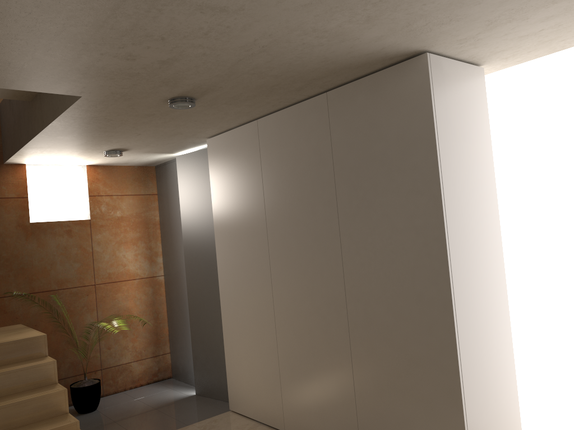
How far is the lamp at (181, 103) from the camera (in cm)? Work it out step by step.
Edge pixels: (168, 102), (195, 102)
Actual size ~ 17.9 cm
Apparent size = 195 - 168 = 27 px
Focal length ~ 500 px
Depth = focal length * actual size / apparent size = 500 * 17.9 / 27 = 331.5 cm
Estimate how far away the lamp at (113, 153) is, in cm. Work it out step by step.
Edge pixels: (103, 153), (122, 153)
Actual size ~ 18.6 cm
Apparent size = 122 - 103 = 19 px
Depth = focal length * actual size / apparent size = 500 * 18.6 / 19 = 489.5 cm
